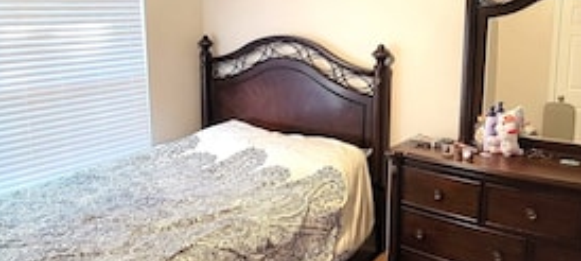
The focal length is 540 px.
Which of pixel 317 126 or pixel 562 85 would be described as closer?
pixel 562 85

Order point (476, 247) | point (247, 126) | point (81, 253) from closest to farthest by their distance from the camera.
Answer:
point (81, 253) < point (476, 247) < point (247, 126)

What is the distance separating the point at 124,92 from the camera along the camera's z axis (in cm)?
373

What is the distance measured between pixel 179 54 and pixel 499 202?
2465 mm

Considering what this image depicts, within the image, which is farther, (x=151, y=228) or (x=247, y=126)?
(x=247, y=126)

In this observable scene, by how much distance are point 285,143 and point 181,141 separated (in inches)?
29.9

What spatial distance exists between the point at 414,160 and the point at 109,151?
2095 millimetres

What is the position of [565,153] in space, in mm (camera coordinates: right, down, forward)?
(1378, 115, 2616)

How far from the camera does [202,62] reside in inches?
159

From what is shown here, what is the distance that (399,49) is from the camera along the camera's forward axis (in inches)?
124

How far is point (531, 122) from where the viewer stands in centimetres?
270

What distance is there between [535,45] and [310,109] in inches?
57.2

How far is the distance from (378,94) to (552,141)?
3.29 ft

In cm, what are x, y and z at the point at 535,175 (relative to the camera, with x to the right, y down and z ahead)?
(111, 20, 239)

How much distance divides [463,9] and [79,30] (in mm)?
2304

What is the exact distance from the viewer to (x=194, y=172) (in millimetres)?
3167

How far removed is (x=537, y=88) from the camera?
2665mm

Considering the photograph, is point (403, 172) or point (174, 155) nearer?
point (403, 172)

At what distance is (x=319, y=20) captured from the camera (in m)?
3.45

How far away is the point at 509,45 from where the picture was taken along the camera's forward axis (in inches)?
107

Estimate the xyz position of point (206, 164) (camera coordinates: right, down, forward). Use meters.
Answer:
(-0.48, 0.19, 3.29)

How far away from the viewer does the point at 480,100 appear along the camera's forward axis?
9.37 feet

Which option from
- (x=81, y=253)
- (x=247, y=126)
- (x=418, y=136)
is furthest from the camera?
(x=247, y=126)
